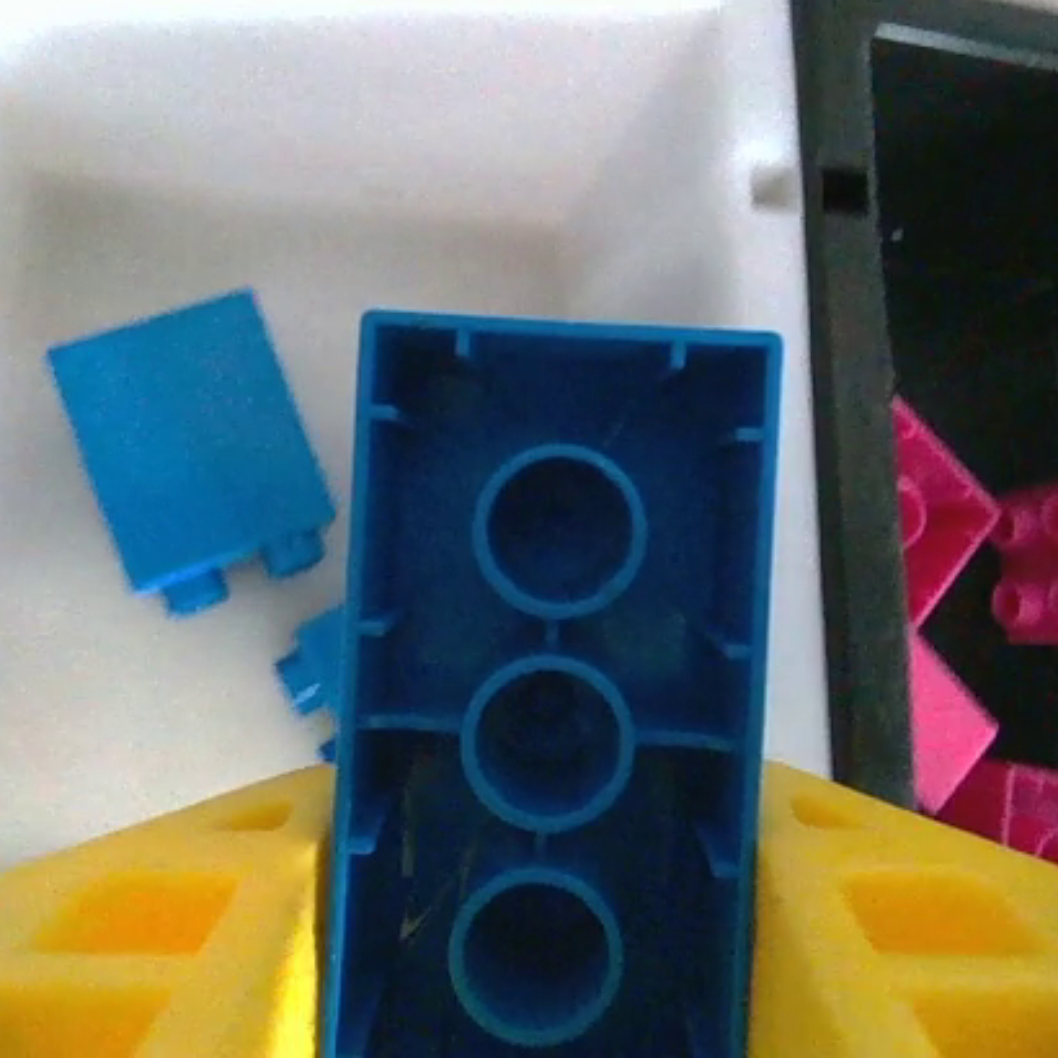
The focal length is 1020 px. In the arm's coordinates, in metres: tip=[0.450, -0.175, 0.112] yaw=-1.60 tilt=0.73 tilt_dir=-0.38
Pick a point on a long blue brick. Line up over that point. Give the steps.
Long blue brick: pixel (556, 568)
Going straight down, the gripper lands at: (533, 817)
Offset right in the picture ≈ -0.003 m
Offset up in the picture ≈ 0.021 m
Picture right, in the arm's axes = (cos(yaw), sin(yaw)) = (cos(-1.60), sin(-1.60)) = (-0.029, -1.000)
Picture up, in the arm's axes = (-sin(yaw), cos(yaw)) = (1.000, -0.029)
Move = offset right × picture right + offset up × picture up = -0.003 × (-0.029, -1.000) + 0.021 × (1.000, -0.029) = (0.021, 0.002) m
Goal = tip + move = (0.450, -0.175) + (0.021, 0.002) = (0.471, -0.173) m
Distance to move = √(0.021² + 0.002²) = 0.021 m
Lined up before moving (within 0.02 m)? 0.021 ≥ 0.02, so no
